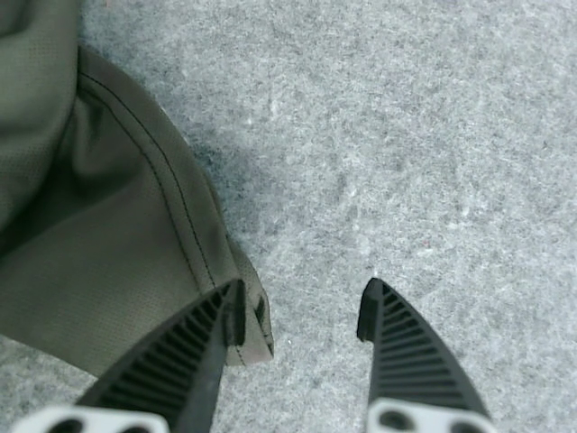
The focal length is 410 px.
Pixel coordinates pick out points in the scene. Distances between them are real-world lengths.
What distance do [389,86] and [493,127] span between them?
0.057 metres

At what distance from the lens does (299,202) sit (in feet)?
0.634

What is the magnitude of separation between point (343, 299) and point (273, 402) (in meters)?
0.055

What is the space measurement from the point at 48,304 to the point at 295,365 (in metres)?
0.103

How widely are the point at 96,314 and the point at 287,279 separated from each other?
0.079 meters

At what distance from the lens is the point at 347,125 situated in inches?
7.93

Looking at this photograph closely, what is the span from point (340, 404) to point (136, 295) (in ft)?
0.333

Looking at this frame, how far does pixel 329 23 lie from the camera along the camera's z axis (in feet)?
0.686

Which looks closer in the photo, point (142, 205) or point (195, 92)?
point (142, 205)

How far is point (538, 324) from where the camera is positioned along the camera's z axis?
7.75 inches

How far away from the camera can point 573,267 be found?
20.2cm

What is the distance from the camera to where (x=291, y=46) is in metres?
0.205

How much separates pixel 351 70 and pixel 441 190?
75 mm

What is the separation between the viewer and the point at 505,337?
194 mm

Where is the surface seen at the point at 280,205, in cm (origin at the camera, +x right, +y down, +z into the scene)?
(-0.1, -0.3, 19.2)

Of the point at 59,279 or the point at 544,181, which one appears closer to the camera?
the point at 59,279

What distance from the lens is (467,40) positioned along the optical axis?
8.46 inches

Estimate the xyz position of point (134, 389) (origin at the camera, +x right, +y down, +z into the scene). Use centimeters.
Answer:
(-3.0, 3.6, 8.4)

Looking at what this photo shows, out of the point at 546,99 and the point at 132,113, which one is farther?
the point at 546,99

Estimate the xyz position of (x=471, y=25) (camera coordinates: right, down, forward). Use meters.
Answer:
(0.099, -0.098, 0.216)

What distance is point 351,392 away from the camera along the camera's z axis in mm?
184
